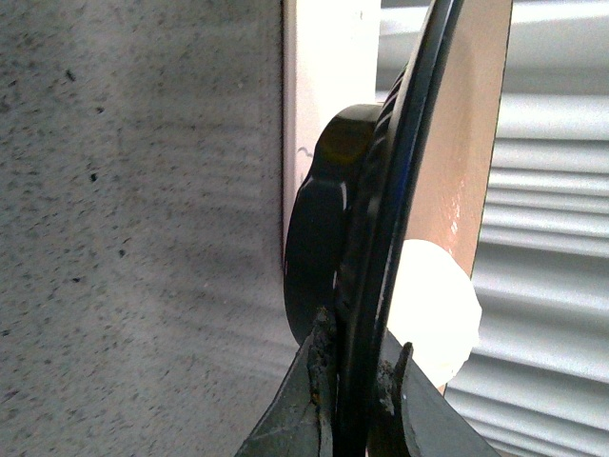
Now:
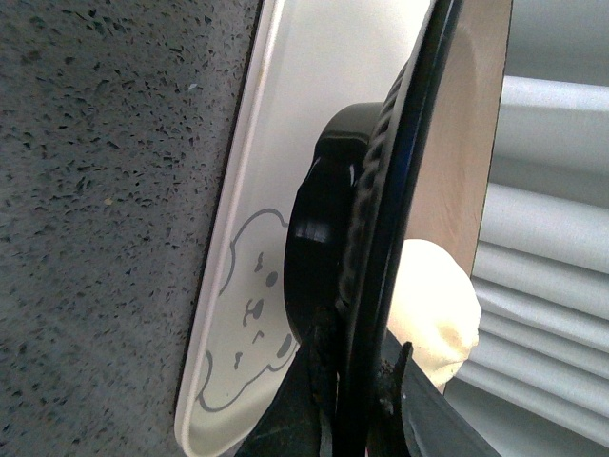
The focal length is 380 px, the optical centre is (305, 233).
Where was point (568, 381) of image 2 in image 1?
[487, 213]
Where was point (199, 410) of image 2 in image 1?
hidden
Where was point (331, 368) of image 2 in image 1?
on the gripper
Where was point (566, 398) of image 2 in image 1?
[488, 223]
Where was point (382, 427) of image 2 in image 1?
on the gripper
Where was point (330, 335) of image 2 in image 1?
on the gripper
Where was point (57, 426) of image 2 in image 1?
[249, 264]
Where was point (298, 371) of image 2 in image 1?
on the gripper
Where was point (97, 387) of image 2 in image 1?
[256, 247]
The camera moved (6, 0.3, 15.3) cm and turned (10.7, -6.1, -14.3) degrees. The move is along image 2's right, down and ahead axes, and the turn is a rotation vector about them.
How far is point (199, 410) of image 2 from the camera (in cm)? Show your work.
Match in image 1: hidden, so can't triangulate
Depth by eye ≈ 18.6 cm
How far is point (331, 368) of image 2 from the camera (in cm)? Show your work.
Match in image 1: it moves with the camera, so can't triangulate
Depth by eye ≈ 7.3 cm
